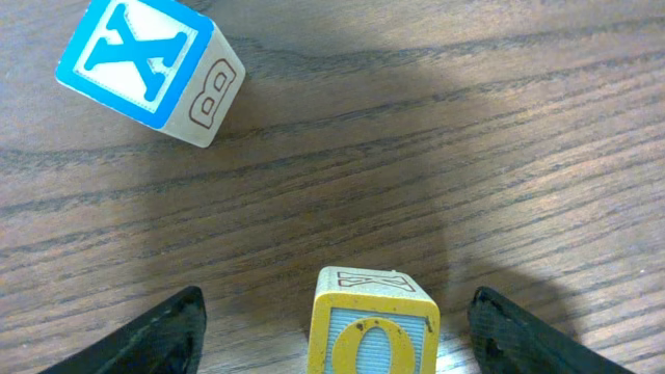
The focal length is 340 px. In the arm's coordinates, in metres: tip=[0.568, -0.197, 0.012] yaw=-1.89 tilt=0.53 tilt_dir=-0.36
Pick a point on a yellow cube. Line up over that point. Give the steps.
Yellow cube: pixel (375, 315)
Going straight down, the gripper lands at: (331, 307)
Offset right in the image ≈ 0.011 m
Offset up in the image ≈ 0.003 m
Image right, in the arm's axes = (cos(yaw), sin(yaw)) = (cos(-1.89), sin(-1.89)) = (-0.314, -0.949)
Image up, in the arm's axes = (-sin(yaw), cos(yaw)) = (0.949, -0.314)
Move = offset right · image right + offset up · image up = 0.011 · (-0.314, -0.949) + 0.003 · (0.949, -0.314) = (-0.001, -0.011) m
Goal = tip + move = (0.568, -0.197) + (-0.001, -0.011) = (0.567, -0.208) m
Distance to move = √((-0.001)² + (-0.011)²) = 0.011 m
Lined up before the move (within 0.02 m)? 0.011 < 0.02, so yes
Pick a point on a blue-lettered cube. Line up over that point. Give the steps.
Blue-lettered cube: pixel (151, 61)
Going straight down, the gripper lands at: (331, 307)
Offset right in the image ≈ -0.045 m
Offset up in the image ≈ 0.064 m
Image right, in the arm's axes = (cos(yaw), sin(yaw)) = (cos(-1.89), sin(-1.89)) = (-0.314, -0.949)
Image up, in the arm's axes = (-sin(yaw), cos(yaw)) = (0.949, -0.314)
Move = offset right · image right + offset up · image up = -0.045 · (-0.314, -0.949) + 0.064 · (0.949, -0.314) = (0.075, 0.023) m
Goal = tip + move = (0.568, -0.197) + (0.075, 0.023) = (0.643, -0.174) m
Distance to move = √(0.075² + 0.023²) = 0.078 m
Lined up before the move (within 0.02 m)? 0.078 ≥ 0.02, so no
